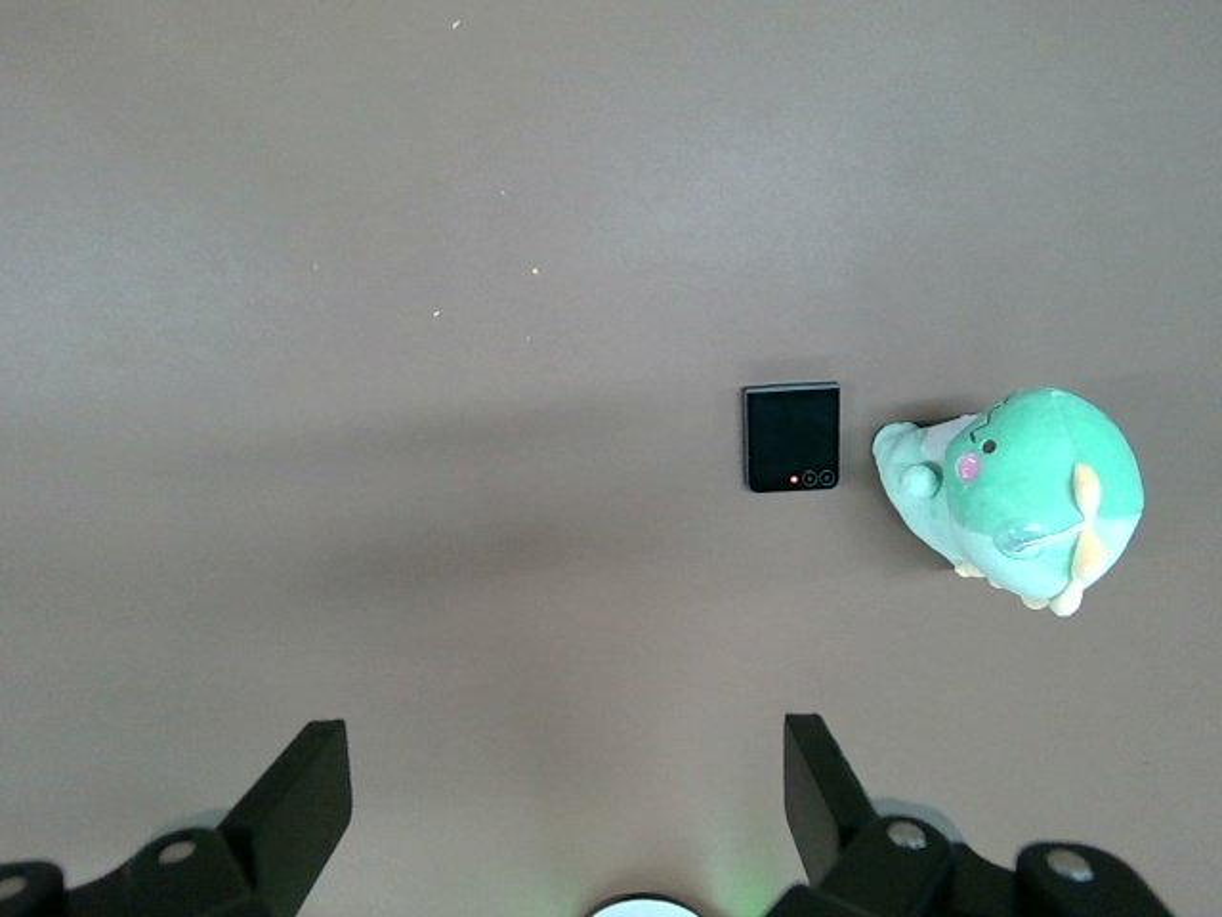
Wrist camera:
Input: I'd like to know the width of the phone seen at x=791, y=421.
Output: I'd put it at 73 mm.
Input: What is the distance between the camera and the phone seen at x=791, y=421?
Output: Looks like 567 mm.
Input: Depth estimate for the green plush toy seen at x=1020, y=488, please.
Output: Its depth is about 419 mm.
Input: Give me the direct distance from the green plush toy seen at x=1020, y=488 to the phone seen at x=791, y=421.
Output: approx 183 mm
